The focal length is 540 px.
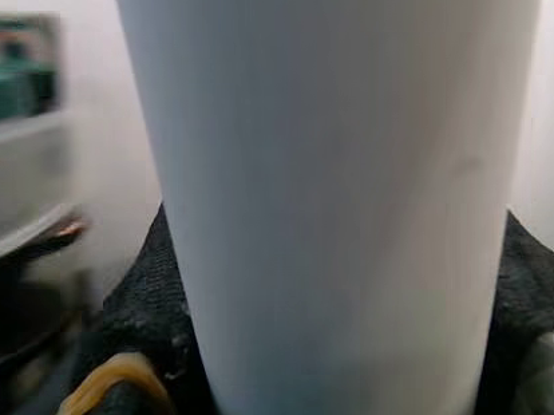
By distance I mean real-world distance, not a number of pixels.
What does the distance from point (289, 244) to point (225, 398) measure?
22 mm

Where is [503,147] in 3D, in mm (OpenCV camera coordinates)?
(24, -6, 58)

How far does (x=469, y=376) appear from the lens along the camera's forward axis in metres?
0.068

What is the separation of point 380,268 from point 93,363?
0.036 meters

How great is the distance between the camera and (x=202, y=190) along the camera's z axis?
2.30 inches

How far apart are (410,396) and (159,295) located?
0.110 feet

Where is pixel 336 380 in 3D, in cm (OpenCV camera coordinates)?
(0.7, 2.1, 6.6)

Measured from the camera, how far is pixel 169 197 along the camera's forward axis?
6.4cm

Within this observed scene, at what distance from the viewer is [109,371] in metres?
0.064

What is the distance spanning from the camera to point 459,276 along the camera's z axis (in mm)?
64

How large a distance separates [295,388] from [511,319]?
2.8 centimetres

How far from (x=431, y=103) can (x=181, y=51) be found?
2.4cm

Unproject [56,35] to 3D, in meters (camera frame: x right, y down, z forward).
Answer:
(-0.271, -0.211, 0.649)

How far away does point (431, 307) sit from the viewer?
2.53 inches

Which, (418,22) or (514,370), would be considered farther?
(514,370)

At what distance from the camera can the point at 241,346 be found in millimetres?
65

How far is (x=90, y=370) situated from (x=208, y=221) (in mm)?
23

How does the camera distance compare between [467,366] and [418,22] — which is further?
[467,366]

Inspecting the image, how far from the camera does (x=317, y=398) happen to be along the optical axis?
0.219ft

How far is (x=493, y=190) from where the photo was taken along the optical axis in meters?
0.060
